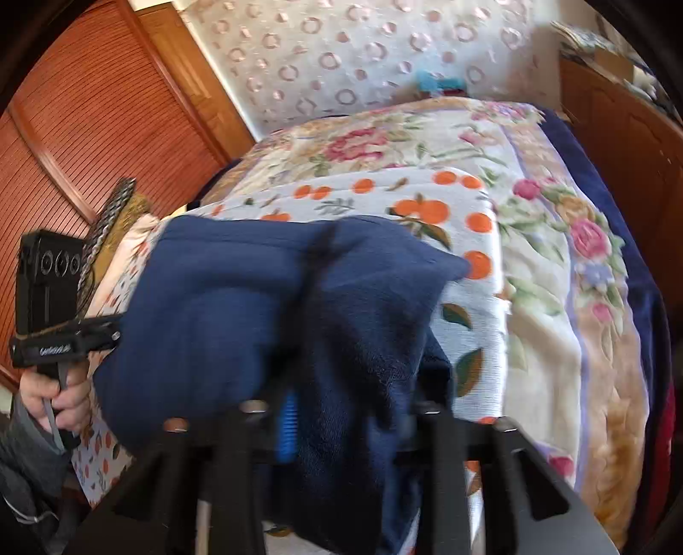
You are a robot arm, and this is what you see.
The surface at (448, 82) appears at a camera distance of 118.3 centimeters.
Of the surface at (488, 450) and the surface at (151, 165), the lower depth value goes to the surface at (488, 450).
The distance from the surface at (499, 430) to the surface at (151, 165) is 125.9 centimeters.
